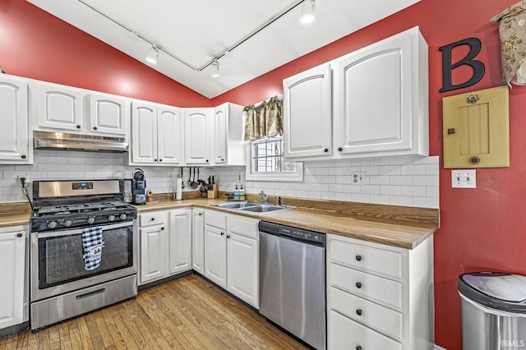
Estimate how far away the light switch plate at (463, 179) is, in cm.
165.8
